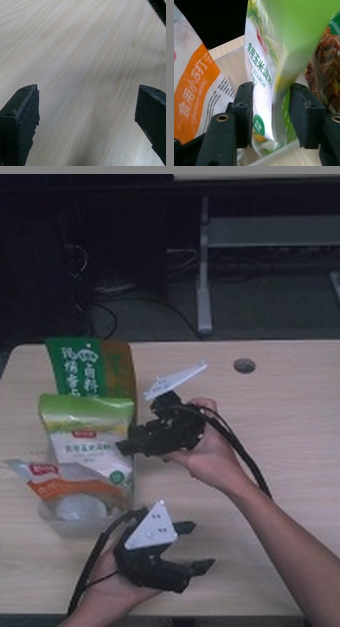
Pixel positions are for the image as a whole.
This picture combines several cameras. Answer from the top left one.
Can you tell how far point (x=55, y=125) is from the camera? Tell me briefly. -> Around 156 mm.
distance from point (x=19, y=76) to point (x=4, y=98)? Tell me briefly. -> Around 32 mm.
How distant is point (x=134, y=29) from point (x=126, y=148)? Tell me briefly. -> Somewhere around 186 mm.
Tell me the distance from the camera to point (x=4, y=98). Tell me briefly. -> Point (x=4, y=98) sits about 167 mm away.
